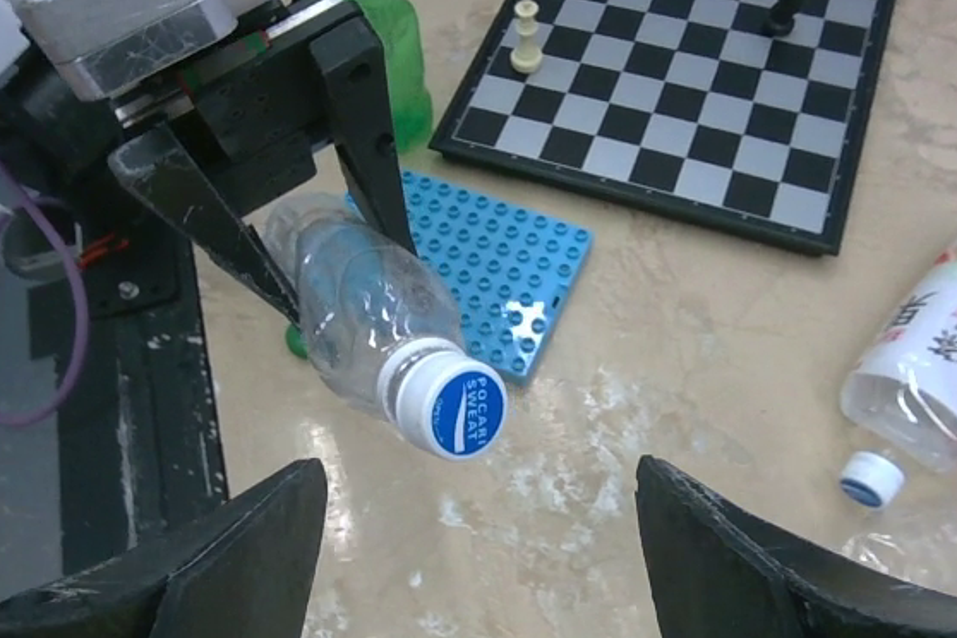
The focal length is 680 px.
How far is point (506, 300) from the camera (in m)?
0.472
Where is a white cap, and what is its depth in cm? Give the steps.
Position in the image: (873, 477)
Endpoints: (857, 501), (885, 459)
Span in the image = sqrt((885 - 857)^2 + (501 - 459)^2) = 50 px
Actual span ≈ 3.0 cm
Distance from the camera = focal length * actual span / span in the image = 680 * 3.0 / 50 = 40.8 cm
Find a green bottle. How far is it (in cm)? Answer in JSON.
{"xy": [390, 12], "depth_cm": 44.7}
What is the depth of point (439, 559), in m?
0.425
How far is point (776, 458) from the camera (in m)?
0.435
